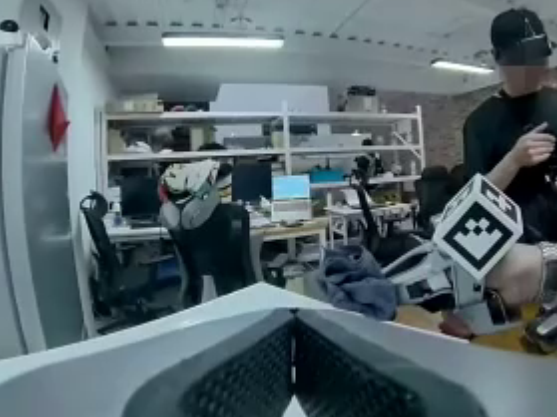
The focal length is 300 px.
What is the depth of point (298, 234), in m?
2.41
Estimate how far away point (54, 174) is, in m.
0.76
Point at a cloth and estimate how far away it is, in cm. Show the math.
Location: (354, 280)
Edges: (321, 266), (395, 290)
Span in the image = √((395 - 321)² + (290 - 266)²) = 78 px
Real span ≈ 9.2 cm
Distance = focal length × real span / span in the image = 300 × 9.2 / 78 = 35.4 cm
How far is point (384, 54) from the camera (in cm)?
395.6
